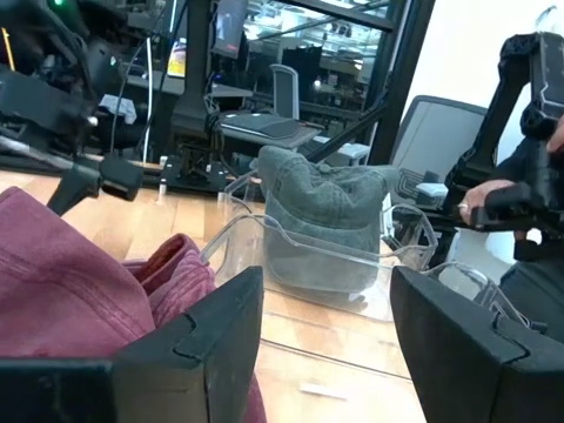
- For the cloth @ (27, 294), what's the left/right correction for the gripper?
- 6.2 inches left
- Homework: given the wrist camera view, must the robot's hand move up or down to point directly at the cloth @ (27, 294)?
- down
- Could you estimate how far the hat @ (324, 200) is from the fingertips of the gripper?
- 13.6 inches
- How far must you still advance to be level with the cloth @ (27, 294)?
- 3.2 inches
